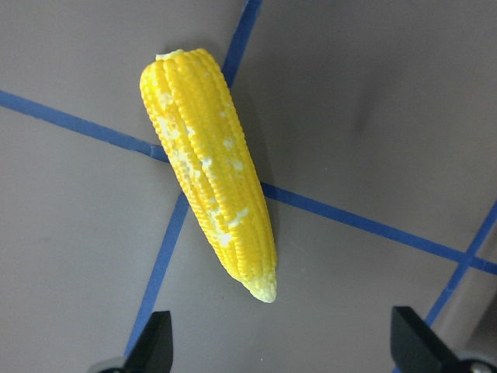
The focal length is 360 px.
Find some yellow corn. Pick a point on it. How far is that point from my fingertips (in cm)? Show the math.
Where the fingertips would meet: at (278, 317), depth ~ 16.0 cm
Yellow corn: at (185, 93), depth ~ 19.8 cm
Forward = object depth - fingertip depth = 19.8 - 16.0 = 3.8 cm
Right of the fingertips ~ -4.8 cm
Down from the fingertips ~ -10.9 cm
Total distance = sqrt(forward**2 + right**2 + down**2) = sqrt(3.8**2 + (-4.8)**2 + (-10.9)**2) = 12.5 cm
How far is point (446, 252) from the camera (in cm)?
30.3
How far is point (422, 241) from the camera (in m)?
0.297
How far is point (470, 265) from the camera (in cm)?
31.0
